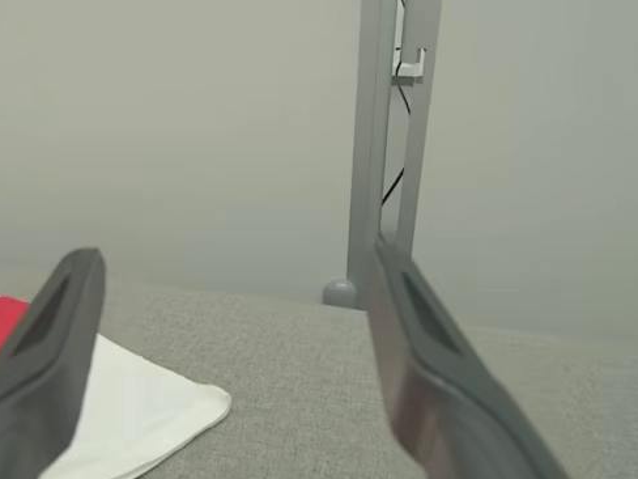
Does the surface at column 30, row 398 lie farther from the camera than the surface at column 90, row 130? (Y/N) N
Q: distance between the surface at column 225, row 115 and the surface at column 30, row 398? The actual distance between the surface at column 225, row 115 and the surface at column 30, row 398 is close to 62.4 cm.
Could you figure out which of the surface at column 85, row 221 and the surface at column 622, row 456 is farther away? When the surface at column 85, row 221 and the surface at column 622, row 456 are compared by camera distance, the farther is the surface at column 85, row 221.
